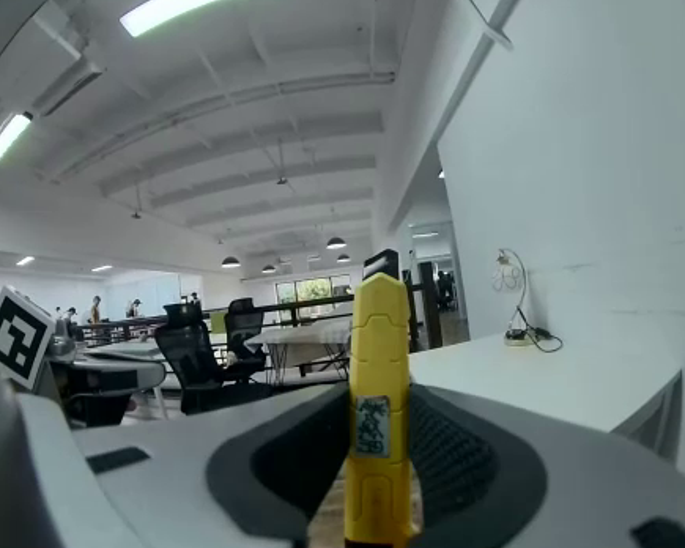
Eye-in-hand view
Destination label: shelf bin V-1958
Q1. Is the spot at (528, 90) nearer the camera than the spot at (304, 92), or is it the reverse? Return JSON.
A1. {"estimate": "spot at (528, 90)"}

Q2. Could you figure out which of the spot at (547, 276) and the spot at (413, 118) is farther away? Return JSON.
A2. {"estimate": "spot at (413, 118)"}

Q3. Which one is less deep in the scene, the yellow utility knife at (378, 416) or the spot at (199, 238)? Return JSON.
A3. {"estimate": "yellow utility knife at (378, 416)"}

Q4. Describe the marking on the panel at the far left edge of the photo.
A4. It has a black and white square pattern like a fiducial marker.

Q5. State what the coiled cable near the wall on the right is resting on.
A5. The cable's lower end is resting on a white table.

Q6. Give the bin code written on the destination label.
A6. V-1958

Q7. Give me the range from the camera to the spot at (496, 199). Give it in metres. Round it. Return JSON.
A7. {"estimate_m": 1.0}

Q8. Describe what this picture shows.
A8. A gripper holds a yellow utility knife upright in a large white office with desks, black chairs, hanging lamps and a few people in the background.

